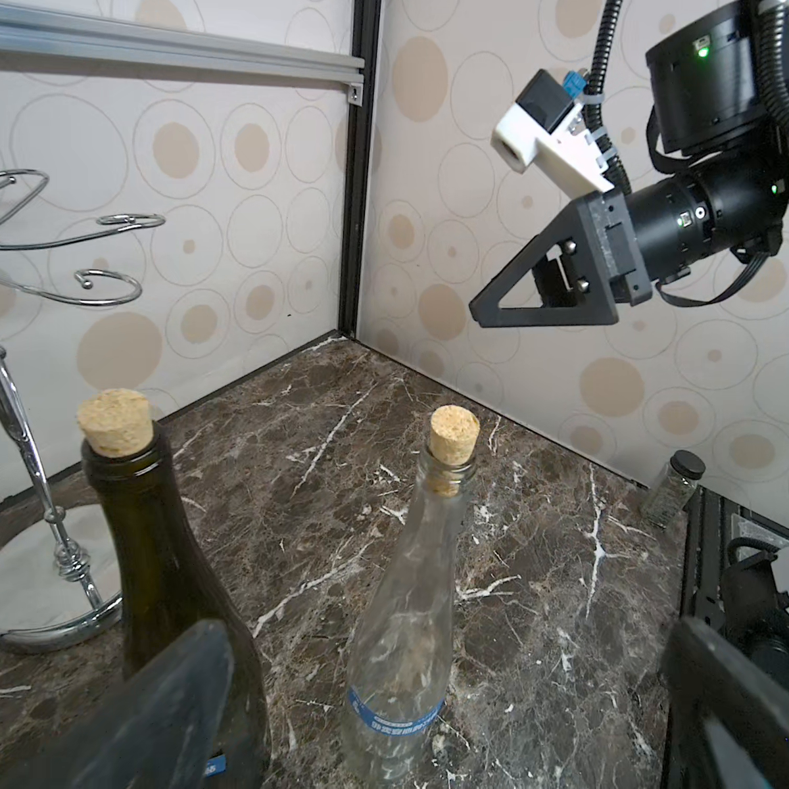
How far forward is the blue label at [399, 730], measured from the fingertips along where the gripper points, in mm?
105 millimetres
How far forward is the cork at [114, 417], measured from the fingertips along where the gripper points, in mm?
77 millimetres
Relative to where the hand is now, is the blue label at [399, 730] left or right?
Left
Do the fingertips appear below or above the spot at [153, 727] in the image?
Above
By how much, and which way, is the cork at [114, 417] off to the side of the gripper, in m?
0.120 metres to the left
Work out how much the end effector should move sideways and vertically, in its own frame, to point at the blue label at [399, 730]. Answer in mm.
30 millimetres to the left, then 233 millimetres down
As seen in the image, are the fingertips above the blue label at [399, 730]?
Yes
